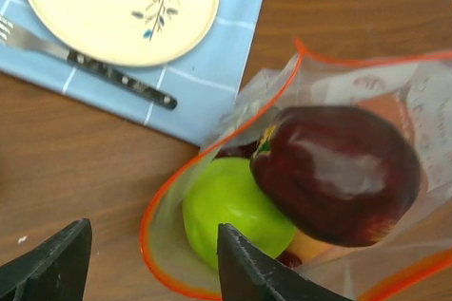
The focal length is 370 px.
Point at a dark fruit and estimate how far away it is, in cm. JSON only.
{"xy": [337, 169], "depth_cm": 18.2}
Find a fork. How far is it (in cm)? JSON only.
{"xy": [1, 29], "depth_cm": 34.4}
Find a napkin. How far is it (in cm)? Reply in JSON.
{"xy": [204, 77], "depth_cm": 39.9}
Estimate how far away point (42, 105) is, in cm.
34.9
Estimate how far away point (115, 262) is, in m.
0.343
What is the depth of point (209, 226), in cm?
24.2
